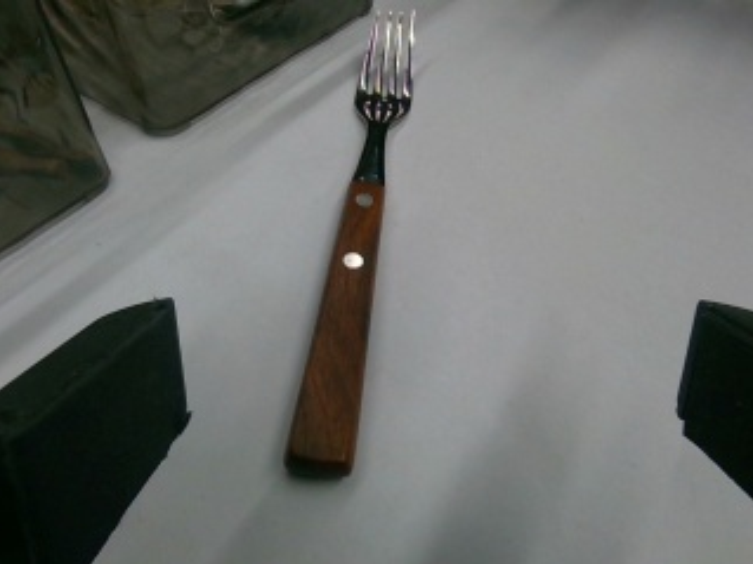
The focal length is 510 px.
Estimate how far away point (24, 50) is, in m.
0.134
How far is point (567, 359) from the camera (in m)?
0.153
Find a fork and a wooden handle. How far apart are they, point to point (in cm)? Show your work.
Fork: pixel (319, 454), depth: about 12.1 cm
Wooden handle: pixel (326, 411), depth: about 12.8 cm
Gap in the image plane: about 0.9 cm
Depth gap = 12.8 - 12.1 = 0.7 cm
Straight-line distance = sqrt(gap in the image plane^2 + depth gap^2) = sqrt(0.9^2 + 0.7^2) = 1.1 cm
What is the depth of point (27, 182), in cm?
15.2
